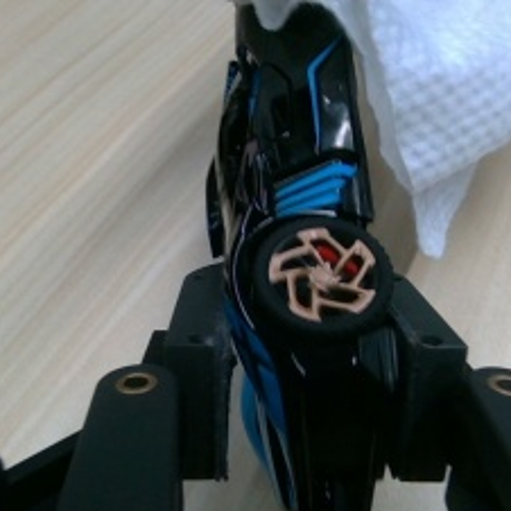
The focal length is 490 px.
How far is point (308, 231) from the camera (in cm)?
8.6
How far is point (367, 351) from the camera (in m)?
0.080
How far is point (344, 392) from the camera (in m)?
0.079
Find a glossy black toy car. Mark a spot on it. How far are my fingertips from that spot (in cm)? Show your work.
Where the fingertips would meet: at (290, 304), depth ≈ 11.4 cm
Glossy black toy car: at (310, 279), depth ≈ 8.2 cm
Forward = object depth − fingertip depth = 8.2 − 11.4 = -3.2 cm
Right of the fingertips ≈ 0.1 cm
Down from the fingertips ≈ -0.6 cm
Distance = √(forward² + right² + down²) = √((-3.2)² + 0.1² + (-0.6)²) = 3.3 cm
